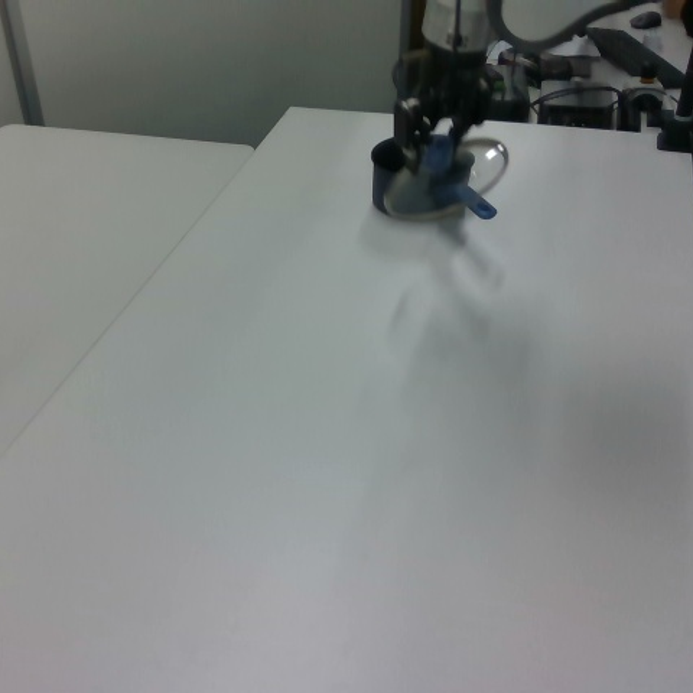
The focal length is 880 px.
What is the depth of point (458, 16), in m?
0.99
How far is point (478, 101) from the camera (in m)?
1.14
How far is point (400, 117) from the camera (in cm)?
110.5
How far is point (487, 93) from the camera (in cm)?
113.0
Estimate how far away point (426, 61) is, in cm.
106.2
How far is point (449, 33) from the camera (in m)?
1.01
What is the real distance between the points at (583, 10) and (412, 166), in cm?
33.4
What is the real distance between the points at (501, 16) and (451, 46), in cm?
13.2
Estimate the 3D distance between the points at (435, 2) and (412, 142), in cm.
17.8
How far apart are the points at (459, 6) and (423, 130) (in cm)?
16.9
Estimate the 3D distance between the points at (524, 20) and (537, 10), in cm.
1.5
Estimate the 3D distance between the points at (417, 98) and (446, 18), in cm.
11.2
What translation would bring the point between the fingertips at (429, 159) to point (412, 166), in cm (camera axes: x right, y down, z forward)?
-2.7, 1.3, -1.8
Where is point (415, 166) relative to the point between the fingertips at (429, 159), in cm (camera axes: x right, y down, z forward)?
-2.4, 1.4, -2.2
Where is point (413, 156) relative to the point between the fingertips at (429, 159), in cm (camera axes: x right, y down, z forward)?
-2.7, 0.3, -3.0
